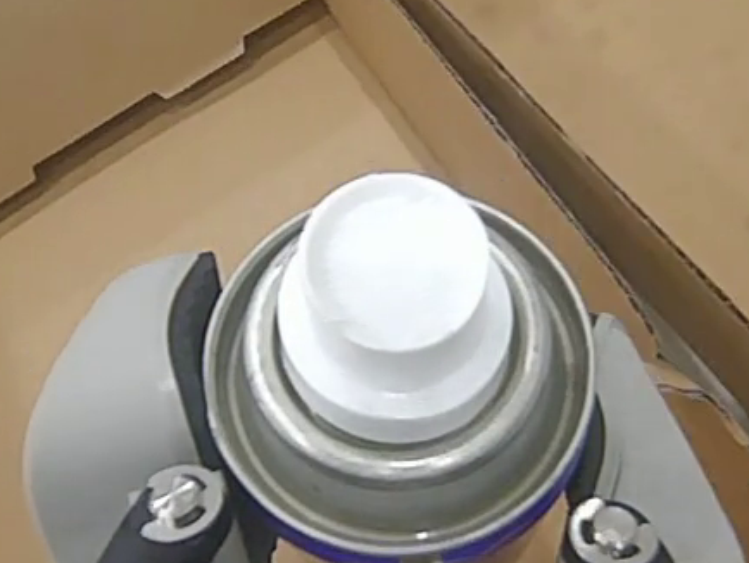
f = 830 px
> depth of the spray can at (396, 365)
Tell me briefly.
The distance from the camera to the spray can at (396, 365) is 9 centimetres.
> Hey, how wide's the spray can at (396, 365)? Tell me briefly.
The spray can at (396, 365) is roughly 5 centimetres across.
